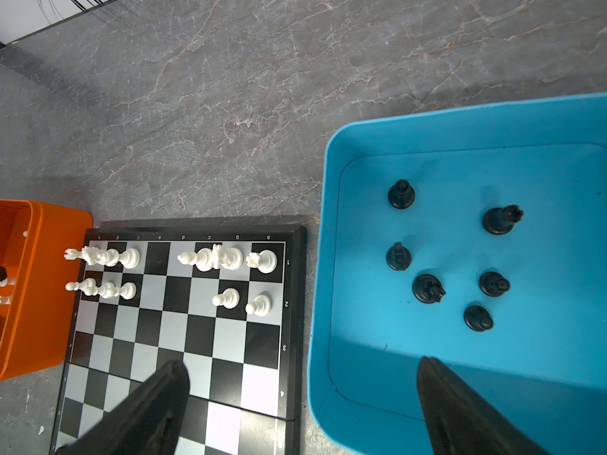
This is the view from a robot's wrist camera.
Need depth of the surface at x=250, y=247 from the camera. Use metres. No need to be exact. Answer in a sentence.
The distance between the lens and the surface at x=250, y=247 is 0.23 m.
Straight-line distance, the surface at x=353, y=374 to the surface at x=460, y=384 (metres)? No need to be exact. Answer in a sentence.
The surface at x=353, y=374 and the surface at x=460, y=384 are 0.13 m apart.
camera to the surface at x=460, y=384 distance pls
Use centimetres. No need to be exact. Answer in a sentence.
Along the camera's viewing axis, the surface at x=460, y=384 is 8 cm out.
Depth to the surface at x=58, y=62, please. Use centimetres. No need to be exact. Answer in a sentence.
From the lens, the surface at x=58, y=62 is about 42 cm away.
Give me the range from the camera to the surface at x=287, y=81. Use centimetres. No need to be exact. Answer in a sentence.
The distance between the lens and the surface at x=287, y=81 is 26 cm.
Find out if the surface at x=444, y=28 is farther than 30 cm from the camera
No.
